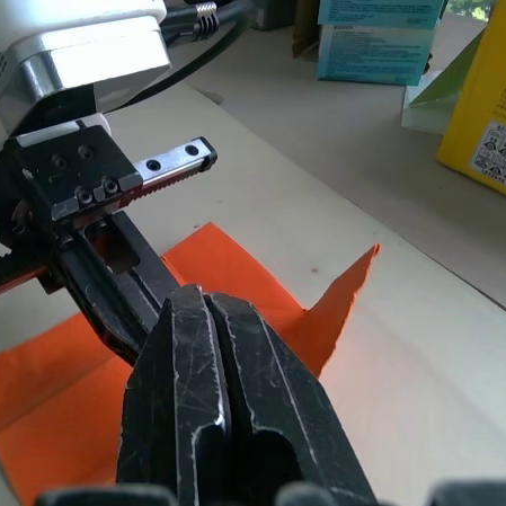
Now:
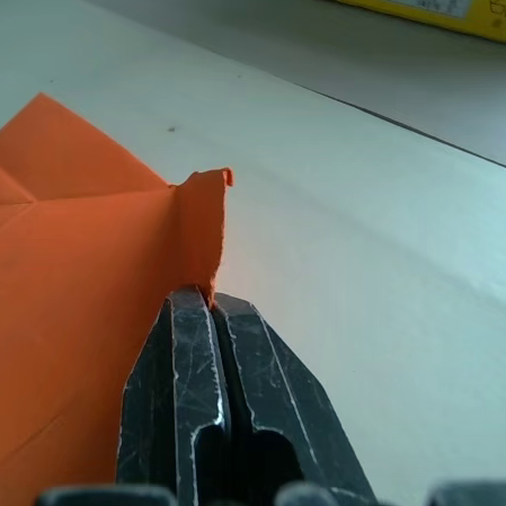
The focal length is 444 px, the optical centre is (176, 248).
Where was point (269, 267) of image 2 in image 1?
[382, 411]
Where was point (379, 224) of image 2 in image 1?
[475, 398]
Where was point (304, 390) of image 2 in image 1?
on the gripper
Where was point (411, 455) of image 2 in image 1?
out of view
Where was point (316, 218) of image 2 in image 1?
[424, 379]
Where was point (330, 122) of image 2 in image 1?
[447, 295]
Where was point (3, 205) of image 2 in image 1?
hidden
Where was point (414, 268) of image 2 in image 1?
[500, 444]
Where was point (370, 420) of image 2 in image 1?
out of view
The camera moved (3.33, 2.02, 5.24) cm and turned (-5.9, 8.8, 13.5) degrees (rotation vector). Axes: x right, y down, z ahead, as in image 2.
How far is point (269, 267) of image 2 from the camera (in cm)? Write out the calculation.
In image 1: (382, 411)
Lens distortion: small
Without the rotation = (382, 411) rotated by (5.9, -8.8, -13.5) degrees = (324, 313)
Shift in x = 324 - 269 = 55 px
Pixels from centre = 324 - 176 = 148 px
Depth = (focal length * move right - pixels from centre * move ahead) / shift = (444 * 3.33 - 148 * 5.24) / 55 = (1478.52 - 775.52) / 55 = 703 / 55 = 12.8 cm
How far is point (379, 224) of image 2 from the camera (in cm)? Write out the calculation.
In image 1: (475, 398)
Lens distortion: too large to triangulate
Estimated depth ≈ 12.5 cm
